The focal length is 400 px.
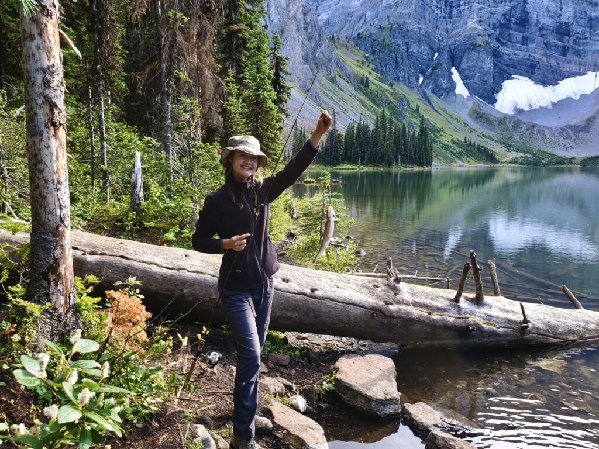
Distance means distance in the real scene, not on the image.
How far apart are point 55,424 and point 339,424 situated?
3681 mm

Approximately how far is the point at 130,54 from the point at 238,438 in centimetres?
2477

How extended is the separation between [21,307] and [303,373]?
3909 mm

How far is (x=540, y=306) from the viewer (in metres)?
8.30

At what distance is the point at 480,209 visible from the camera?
116 feet

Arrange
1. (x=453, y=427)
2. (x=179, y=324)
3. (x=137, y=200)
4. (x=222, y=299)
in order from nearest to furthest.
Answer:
(x=222, y=299)
(x=453, y=427)
(x=179, y=324)
(x=137, y=200)

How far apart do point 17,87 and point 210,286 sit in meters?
15.6

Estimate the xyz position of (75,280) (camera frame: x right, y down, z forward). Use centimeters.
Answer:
(-265, 66, 474)

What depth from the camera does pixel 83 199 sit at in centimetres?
1140

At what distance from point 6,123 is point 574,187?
69461 millimetres

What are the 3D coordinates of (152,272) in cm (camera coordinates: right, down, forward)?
(-232, 76, 634)

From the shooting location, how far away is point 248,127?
2189 cm

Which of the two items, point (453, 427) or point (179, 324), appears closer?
point (453, 427)

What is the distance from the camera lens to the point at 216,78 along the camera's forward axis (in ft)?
66.0

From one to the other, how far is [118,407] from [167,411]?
3.60 feet

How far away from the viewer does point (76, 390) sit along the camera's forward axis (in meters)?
3.20

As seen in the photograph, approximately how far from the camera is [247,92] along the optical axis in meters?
21.0

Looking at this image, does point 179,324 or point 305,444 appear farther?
point 179,324

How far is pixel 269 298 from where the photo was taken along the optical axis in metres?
4.02

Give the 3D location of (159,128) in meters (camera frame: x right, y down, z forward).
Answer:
(-6.71, -4.61, 19.12)

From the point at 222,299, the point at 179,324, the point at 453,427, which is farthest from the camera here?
the point at 179,324

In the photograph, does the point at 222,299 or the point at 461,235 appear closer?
the point at 222,299

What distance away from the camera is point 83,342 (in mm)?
3115
